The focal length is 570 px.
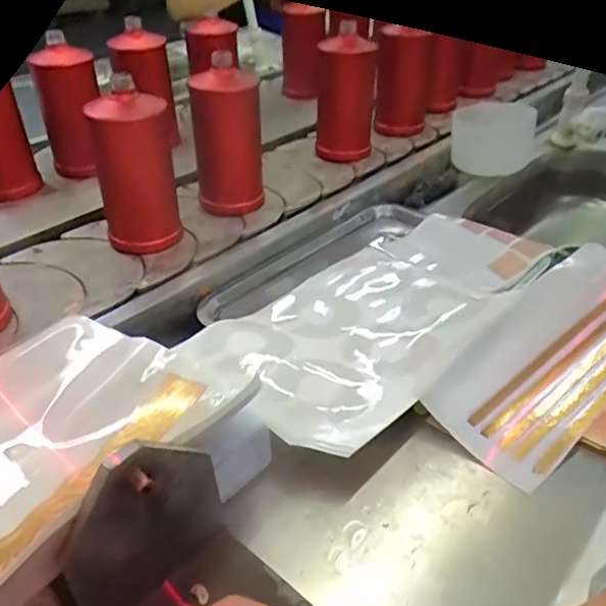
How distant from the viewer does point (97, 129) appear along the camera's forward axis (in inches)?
24.69

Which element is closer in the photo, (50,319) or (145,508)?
(145,508)

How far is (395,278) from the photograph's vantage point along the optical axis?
0.63 m

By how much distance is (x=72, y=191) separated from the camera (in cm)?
81.6

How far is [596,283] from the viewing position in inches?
24.60

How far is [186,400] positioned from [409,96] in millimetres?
671

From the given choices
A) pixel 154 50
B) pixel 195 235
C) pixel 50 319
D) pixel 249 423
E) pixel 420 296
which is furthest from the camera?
pixel 154 50

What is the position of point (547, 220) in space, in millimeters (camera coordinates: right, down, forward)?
(420, -142, 982)

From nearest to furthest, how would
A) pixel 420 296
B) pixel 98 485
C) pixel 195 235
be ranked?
1. pixel 98 485
2. pixel 420 296
3. pixel 195 235

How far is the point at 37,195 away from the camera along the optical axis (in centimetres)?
81.7

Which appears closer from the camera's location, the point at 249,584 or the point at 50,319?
the point at 249,584

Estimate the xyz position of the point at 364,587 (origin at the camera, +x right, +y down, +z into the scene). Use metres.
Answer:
(0.040, 0.186, 0.372)

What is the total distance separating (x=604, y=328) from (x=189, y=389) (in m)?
0.43

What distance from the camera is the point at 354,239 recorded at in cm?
80.4

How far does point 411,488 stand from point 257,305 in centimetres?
31.8

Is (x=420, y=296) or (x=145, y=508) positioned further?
(x=420, y=296)

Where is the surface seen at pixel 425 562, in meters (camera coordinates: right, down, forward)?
(0.082, 0.175, 0.383)

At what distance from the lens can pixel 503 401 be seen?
1.632 feet

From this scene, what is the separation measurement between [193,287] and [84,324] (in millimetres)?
142

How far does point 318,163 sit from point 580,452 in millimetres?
590

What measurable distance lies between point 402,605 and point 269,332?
0.28 meters

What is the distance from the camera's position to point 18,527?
0.35 meters

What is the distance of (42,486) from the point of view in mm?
383
